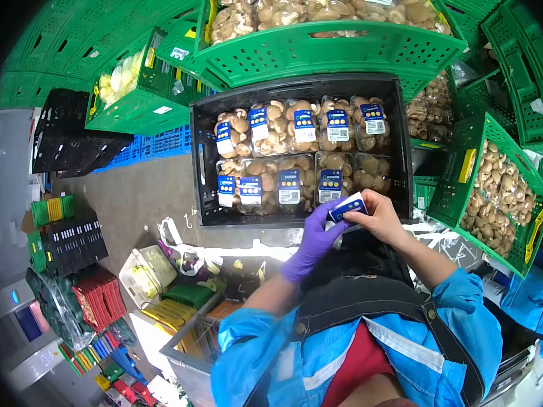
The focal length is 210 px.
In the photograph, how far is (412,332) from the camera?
175 millimetres

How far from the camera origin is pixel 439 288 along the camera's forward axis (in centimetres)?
26.7

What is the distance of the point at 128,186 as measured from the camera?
1650 millimetres

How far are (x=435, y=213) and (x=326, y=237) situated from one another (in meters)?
0.461

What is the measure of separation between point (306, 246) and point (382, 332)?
0.681 ft

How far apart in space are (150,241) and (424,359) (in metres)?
1.949

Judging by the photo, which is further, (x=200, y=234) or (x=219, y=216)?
(x=200, y=234)

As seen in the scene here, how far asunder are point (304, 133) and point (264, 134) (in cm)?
11.1

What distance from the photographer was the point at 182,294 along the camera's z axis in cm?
135.8

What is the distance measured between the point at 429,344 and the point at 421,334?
2.0 cm

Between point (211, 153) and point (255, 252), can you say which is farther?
point (255, 252)

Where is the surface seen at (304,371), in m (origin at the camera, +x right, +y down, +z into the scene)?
(0.030, 0.161, 0.152)

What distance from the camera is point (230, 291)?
1.409 m

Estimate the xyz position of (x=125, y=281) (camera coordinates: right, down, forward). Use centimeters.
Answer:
(-145.7, 73.4, 158.8)

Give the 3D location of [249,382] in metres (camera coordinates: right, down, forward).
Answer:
(-0.029, 0.198, 0.169)

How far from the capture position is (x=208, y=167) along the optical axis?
2.039 ft

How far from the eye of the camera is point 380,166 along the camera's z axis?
0.491 meters

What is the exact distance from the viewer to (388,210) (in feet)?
1.007

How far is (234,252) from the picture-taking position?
139.1 cm

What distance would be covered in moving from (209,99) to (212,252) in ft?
3.782

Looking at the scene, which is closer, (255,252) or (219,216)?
(219,216)
